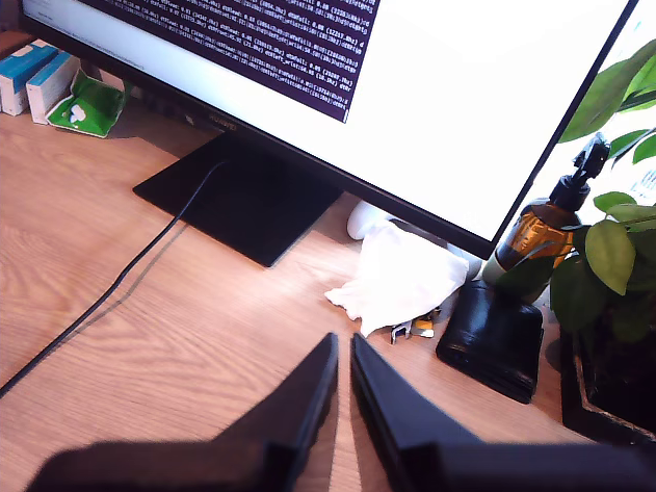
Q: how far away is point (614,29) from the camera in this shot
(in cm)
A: 28.6 cm.
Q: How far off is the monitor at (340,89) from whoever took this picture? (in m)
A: 0.386 m.
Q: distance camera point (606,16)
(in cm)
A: 28.4 cm.
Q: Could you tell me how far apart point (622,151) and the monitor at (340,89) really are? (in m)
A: 0.261 m.
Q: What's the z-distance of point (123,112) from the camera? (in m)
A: 0.641 m.
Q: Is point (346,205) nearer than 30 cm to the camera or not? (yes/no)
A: No.
